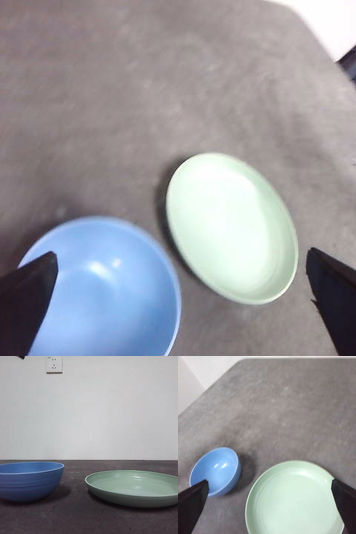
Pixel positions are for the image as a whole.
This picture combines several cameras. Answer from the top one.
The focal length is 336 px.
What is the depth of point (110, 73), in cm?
48.0
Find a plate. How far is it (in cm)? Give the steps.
Pixel: (230, 227)
Opposite edges: (182, 163), (280, 295)
Span in pixels = √((280 - 182)² + (295 - 163)²) = 164 px
True span ≈ 19.9 cm
Depth = focal length × true span / span in pixels = 336 × 19.9 / 164 = 40.8 cm
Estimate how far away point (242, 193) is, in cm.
48.2
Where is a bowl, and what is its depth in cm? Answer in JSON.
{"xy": [107, 290], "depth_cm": 32.3}
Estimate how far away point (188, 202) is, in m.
0.424
